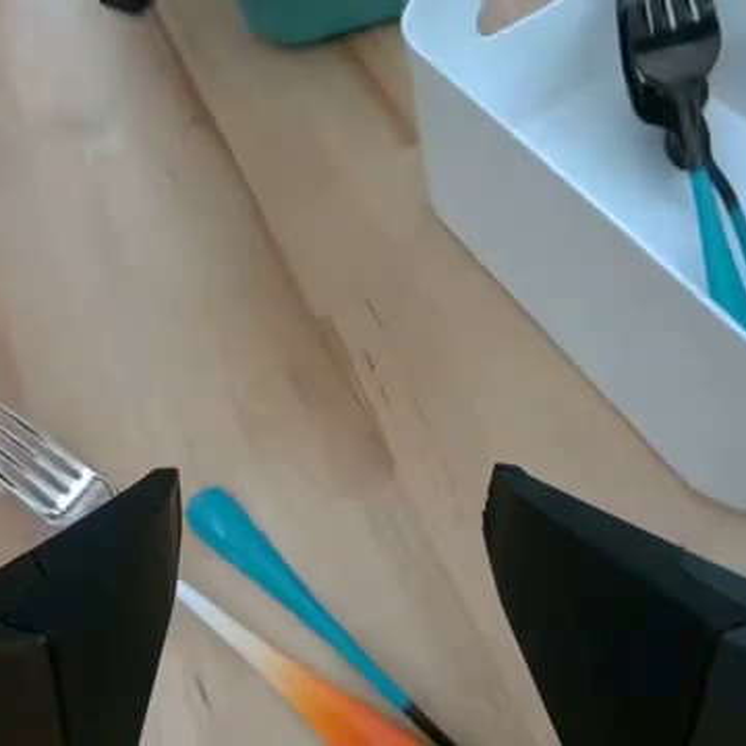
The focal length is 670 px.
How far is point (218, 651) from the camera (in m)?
0.216
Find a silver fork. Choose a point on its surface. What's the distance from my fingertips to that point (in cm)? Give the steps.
Where the fingertips would meet: at (344, 492), depth ~ 10.9 cm
Silver fork: at (63, 488), depth ~ 25.3 cm
Forward = object depth - fingertip depth = 25.3 - 10.9 = 14.4 cm
Right of the fingertips ~ -9.2 cm
Down from the fingertips ~ 2.3 cm
Distance = sqrt(forward**2 + right**2 + down**2) = sqrt(14.4**2 + (-9.2)**2 + 2.3**2) = 17.2 cm
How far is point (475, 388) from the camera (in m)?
0.241
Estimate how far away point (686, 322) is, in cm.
16.3
